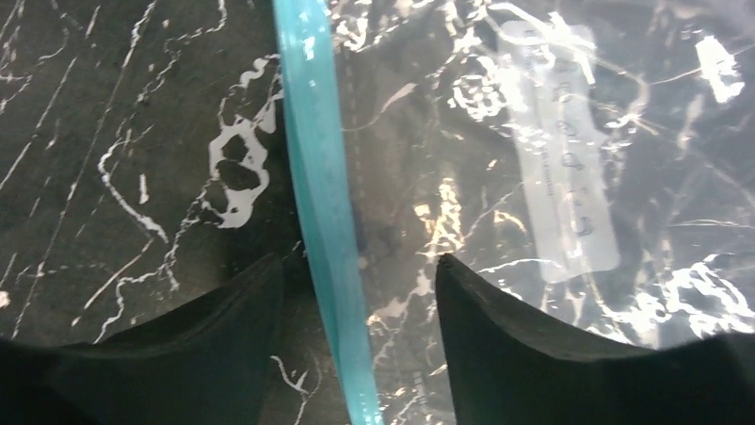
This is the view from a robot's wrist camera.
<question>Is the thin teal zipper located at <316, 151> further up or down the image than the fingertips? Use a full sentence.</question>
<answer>The thin teal zipper located at <316, 151> is further up in the image.</answer>
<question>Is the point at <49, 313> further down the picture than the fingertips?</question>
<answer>Yes.</answer>
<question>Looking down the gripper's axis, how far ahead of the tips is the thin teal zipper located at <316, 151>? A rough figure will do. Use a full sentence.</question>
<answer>The approach-axis offset between the TCP and the thin teal zipper located at <316, 151> is 4cm.</answer>
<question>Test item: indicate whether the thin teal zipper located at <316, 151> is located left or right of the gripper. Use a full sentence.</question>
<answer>With respect to the fingers, the thin teal zipper located at <316, 151> is located on the left.</answer>
